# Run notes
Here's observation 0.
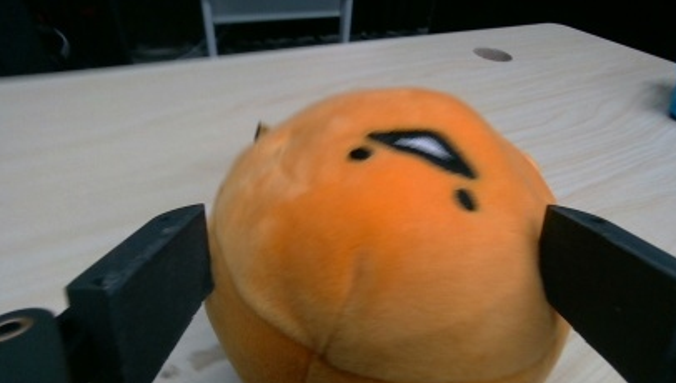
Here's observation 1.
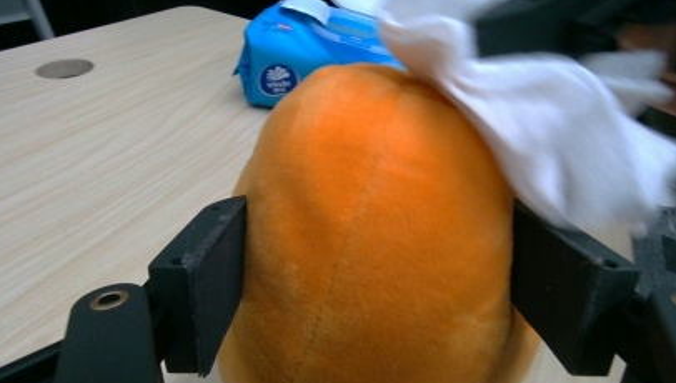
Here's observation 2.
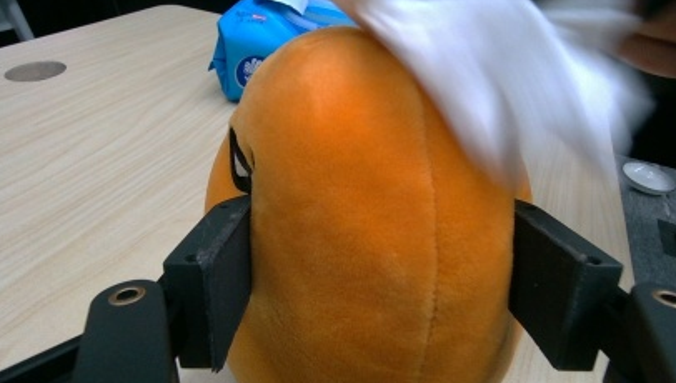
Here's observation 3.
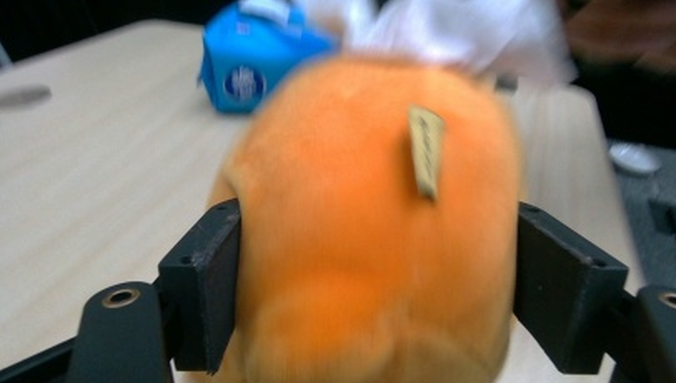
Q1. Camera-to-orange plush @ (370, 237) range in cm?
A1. 6.9 cm.

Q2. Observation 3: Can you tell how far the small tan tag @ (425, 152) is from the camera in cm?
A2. 7.2 cm.

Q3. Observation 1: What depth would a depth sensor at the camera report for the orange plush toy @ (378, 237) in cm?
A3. 7.6 cm.

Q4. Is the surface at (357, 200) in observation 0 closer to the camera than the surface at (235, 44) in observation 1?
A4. Yes.

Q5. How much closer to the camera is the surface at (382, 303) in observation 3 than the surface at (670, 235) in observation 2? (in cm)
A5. 107.0 cm.

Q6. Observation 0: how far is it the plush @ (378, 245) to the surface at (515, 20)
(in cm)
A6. 132.0 cm.

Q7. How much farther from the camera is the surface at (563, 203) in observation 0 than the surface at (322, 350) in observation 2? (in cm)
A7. 17.2 cm.

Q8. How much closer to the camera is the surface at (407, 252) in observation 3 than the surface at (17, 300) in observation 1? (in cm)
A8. 11.0 cm.

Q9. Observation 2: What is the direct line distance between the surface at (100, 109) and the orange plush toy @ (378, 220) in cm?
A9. 32.5 cm.

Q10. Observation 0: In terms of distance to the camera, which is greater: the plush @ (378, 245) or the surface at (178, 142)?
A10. The surface at (178, 142).

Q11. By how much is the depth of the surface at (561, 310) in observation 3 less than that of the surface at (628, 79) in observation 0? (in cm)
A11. 36.6 cm.

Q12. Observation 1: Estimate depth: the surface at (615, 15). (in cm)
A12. 8.1 cm.

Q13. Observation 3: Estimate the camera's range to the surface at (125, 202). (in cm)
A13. 23.7 cm.

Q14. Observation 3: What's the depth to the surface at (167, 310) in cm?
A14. 6.4 cm.

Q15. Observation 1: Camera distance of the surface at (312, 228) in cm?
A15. 8.0 cm.

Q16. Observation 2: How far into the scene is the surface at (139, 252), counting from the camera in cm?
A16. 19.7 cm.

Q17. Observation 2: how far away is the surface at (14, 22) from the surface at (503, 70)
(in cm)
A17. 209.9 cm.

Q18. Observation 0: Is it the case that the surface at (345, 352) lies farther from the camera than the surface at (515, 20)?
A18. No.

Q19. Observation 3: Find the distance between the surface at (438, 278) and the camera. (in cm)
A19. 6.8 cm.

